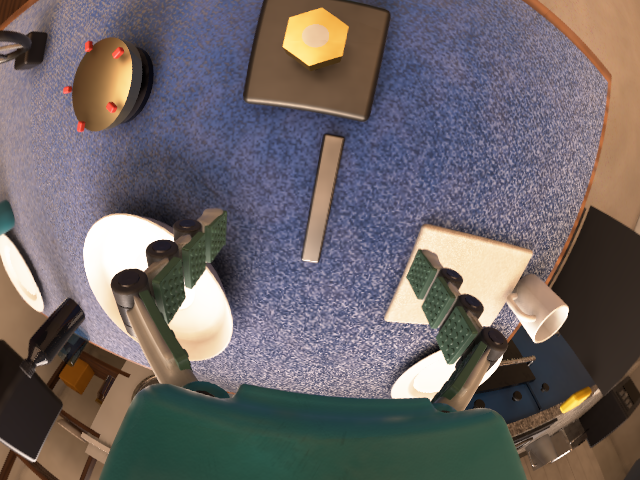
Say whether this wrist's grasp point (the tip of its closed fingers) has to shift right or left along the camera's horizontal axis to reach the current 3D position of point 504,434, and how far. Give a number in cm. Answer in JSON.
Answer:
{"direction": "right", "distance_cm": 3.9}

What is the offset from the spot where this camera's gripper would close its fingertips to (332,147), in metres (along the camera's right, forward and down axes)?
(0.011, 0.100, -0.099)

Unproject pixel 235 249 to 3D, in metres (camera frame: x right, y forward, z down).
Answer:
(-0.109, 0.314, 0.012)

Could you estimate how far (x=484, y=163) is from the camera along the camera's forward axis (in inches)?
10.16

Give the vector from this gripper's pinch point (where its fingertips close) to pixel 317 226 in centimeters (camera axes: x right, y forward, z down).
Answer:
(-0.4, 14.1, -1.9)

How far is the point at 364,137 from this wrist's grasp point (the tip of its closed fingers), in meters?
0.16

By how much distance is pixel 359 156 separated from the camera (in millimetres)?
261

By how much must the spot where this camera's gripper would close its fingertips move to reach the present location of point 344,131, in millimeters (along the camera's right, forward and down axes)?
(24, 100, -117)

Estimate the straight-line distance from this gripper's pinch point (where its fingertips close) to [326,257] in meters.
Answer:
0.17

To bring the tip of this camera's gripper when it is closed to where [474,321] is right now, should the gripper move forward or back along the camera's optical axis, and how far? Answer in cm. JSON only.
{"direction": "back", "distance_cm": 5.6}

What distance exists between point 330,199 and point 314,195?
0.059 ft

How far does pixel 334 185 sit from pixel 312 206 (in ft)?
0.11

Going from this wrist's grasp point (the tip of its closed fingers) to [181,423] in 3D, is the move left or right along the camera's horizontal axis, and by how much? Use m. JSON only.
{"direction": "left", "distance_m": 0.024}

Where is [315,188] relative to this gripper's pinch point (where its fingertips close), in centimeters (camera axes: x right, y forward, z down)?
(-0.6, 12.1, -5.9)

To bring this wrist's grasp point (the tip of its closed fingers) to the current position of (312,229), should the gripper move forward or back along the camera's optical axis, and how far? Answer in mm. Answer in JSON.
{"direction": "forward", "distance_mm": 142}

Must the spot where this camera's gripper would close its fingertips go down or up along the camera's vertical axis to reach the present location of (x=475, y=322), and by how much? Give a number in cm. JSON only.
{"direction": "down", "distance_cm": 3.3}

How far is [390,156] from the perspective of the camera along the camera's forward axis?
0.26m

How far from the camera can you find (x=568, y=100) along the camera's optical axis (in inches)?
7.92

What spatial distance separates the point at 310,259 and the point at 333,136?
14.7 cm

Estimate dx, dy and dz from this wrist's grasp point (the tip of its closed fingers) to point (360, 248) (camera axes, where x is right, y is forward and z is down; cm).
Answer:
(4.9, 16.2, 0.7)
